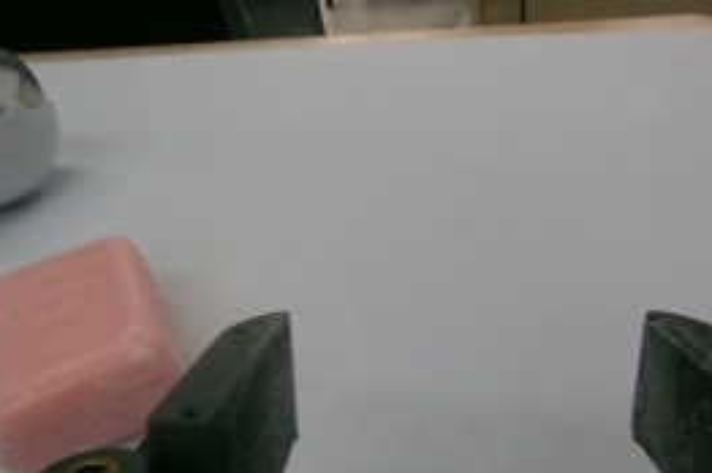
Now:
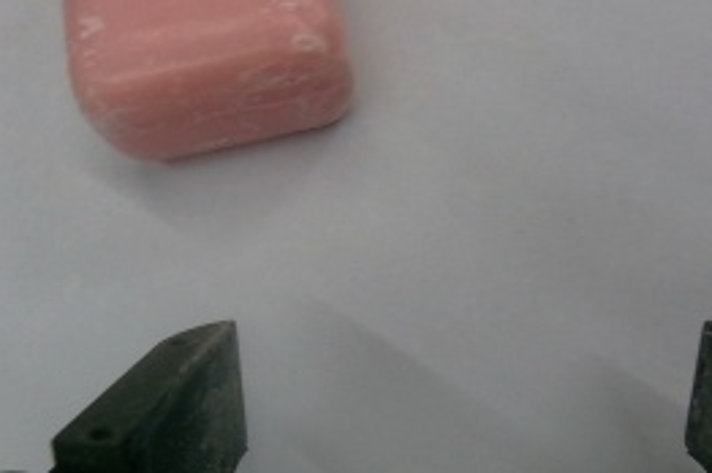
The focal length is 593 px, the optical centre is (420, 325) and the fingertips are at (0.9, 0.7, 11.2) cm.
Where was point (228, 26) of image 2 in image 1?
[85, 358]
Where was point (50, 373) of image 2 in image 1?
out of view
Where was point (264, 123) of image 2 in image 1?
[123, 421]
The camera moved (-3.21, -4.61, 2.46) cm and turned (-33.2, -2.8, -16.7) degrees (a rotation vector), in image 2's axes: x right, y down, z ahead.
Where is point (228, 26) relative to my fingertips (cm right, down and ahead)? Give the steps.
In image 1: (85, 358)
Lens distortion: small
Corrected for the turn = (85, 358) rotated by (33.2, 2.8, 16.7) degrees = (120, -130)
Parallax in y = -130 - 26 = -156 px
Pixels from centre = -130 - 325 = -455 px
Depth = (focal length * move down - pixels from centre * move ahead) / parallax = (593 * (-4.61) - (-455) * 2.46) / (-156) = (-2733.73 - (-1119.3)) / (-156) = -1614.43 / (-156) = 10.3 cm
Right of the camera = (x - centre x) * depth / focal length = (228 - 420) * 10.3 / 593 = -3.3 cm
Down from the camera = (y - centre y) * depth / focal length = (26 - 325) * 10.3 / 593 = -5.2 cm
Offset = (right, down, depth) - fingertips = (-3.3, -5.2, 10.3) - (0.9, 0.7, 11.2) = (-4.2, -5.9, -0.9) cm
Would closing now pinch that exact spot? no
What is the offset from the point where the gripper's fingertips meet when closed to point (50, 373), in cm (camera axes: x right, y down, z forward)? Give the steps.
In image 1: out of view, so can't triangulate
Depth by eye ≈ 11.8 cm
Right of the camera = (x - centre x) * depth / focal length = (50 - 420) * 11.8 / 593 = -7.4 cm
Down from the camera = (y - centre y) * depth / focal length = (373 - 325) * 11.8 / 593 = 1.0 cm
Offset = (right, down, depth) - fingertips = (-7.4, 1.0, 11.8) - (0.9, 0.7, 11.2) = (-8.3, 0.3, 0.6) cm
Would closing now pinch that exact spot? no
